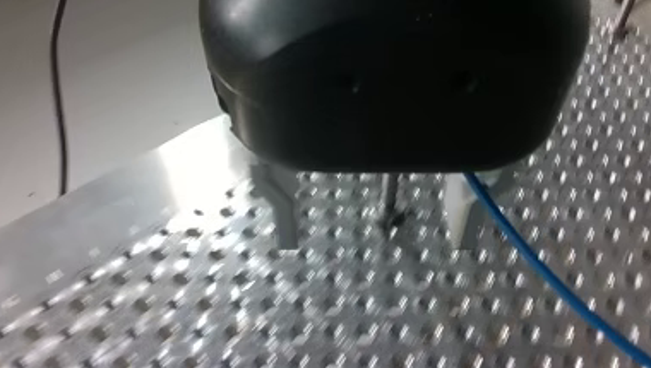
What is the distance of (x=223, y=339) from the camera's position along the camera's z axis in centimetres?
22.0

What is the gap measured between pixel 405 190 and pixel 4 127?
156.4 centimetres

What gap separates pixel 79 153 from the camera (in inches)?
56.36

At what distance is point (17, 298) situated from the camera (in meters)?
0.24

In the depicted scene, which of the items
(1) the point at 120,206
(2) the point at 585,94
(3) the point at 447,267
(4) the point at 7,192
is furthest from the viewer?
(4) the point at 7,192

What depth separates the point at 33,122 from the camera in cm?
152.6

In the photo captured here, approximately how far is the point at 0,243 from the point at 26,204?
3.877 ft

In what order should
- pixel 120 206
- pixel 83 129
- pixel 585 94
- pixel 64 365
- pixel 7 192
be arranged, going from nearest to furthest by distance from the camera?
pixel 64 365 → pixel 120 206 → pixel 585 94 → pixel 7 192 → pixel 83 129

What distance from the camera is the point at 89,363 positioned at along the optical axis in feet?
0.70

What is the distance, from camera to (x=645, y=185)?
11.35 inches

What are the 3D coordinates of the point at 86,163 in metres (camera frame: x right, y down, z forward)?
(-0.633, -0.054, 1.401)

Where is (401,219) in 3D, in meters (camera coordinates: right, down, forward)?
(0.040, 0.019, 0.270)

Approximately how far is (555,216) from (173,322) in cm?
19.8

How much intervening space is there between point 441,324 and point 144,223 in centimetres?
15.6

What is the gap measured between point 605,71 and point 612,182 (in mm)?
123

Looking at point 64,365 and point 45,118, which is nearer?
point 64,365

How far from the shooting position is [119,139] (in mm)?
1473

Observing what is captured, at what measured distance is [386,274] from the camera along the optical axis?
0.802ft

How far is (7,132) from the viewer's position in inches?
58.83

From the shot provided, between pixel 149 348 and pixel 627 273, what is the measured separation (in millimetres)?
220

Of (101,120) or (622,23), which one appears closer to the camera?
(622,23)

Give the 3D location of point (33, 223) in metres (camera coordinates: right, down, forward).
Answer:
(-0.149, 0.020, 0.270)

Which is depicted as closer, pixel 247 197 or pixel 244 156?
pixel 247 197
